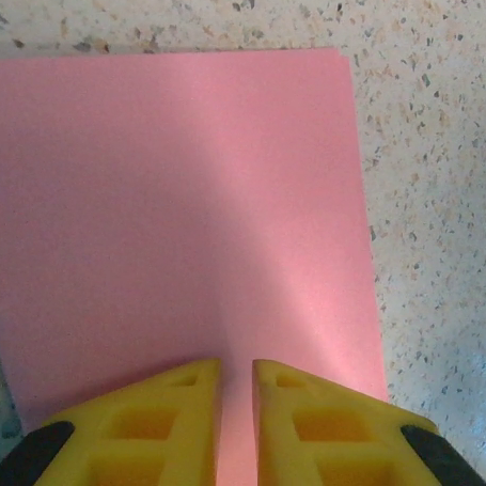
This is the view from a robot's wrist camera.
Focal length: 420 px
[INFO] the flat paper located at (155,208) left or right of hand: left
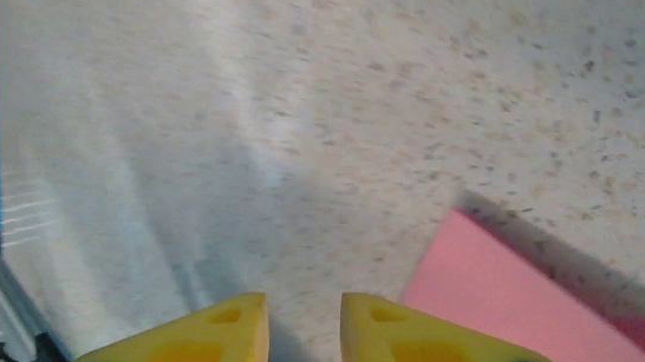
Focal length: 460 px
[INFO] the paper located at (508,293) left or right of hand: right
